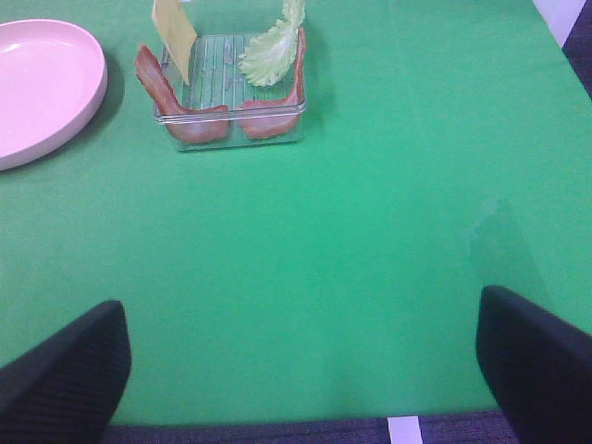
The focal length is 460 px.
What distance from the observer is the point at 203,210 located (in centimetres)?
39.8

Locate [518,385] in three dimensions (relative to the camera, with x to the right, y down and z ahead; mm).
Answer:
(49, 39, 102)

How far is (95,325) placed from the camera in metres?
0.102

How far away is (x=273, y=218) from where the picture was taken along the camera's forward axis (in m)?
0.389

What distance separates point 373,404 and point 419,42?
14.97 inches

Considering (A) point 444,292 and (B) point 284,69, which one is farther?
(B) point 284,69

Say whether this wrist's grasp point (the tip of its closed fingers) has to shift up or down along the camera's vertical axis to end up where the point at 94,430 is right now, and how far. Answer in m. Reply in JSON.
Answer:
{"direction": "down", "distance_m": 0.017}

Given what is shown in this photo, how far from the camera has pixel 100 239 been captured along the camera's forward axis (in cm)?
38.7

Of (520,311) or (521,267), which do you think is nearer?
(520,311)

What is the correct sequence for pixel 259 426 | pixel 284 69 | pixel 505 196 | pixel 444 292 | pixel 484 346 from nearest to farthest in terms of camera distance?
pixel 484 346
pixel 259 426
pixel 444 292
pixel 505 196
pixel 284 69

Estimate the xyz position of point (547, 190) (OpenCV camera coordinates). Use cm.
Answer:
(20.9, -1.3, 39.0)

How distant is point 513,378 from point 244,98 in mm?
410

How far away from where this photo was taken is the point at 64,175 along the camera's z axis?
0.428 meters

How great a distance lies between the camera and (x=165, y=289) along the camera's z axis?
1.176ft

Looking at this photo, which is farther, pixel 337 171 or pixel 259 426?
pixel 337 171

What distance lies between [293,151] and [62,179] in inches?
8.36

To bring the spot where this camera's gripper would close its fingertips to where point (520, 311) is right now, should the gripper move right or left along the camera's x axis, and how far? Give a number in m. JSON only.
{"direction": "right", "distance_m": 0.048}

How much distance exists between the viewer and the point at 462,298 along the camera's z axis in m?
0.341

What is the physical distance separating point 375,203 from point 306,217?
0.060 metres

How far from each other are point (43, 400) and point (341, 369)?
0.850 feet

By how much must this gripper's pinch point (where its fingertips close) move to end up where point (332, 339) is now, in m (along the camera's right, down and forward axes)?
(0.026, 0.065, 0.209)

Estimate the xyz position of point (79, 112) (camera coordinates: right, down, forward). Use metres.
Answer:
(-0.200, -0.085, 0.430)

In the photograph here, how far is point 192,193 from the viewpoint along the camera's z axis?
40.8 centimetres

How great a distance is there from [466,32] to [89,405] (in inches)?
20.80

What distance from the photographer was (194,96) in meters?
0.477

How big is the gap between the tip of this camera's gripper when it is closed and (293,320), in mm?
225

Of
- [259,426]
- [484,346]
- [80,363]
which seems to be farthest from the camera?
[259,426]
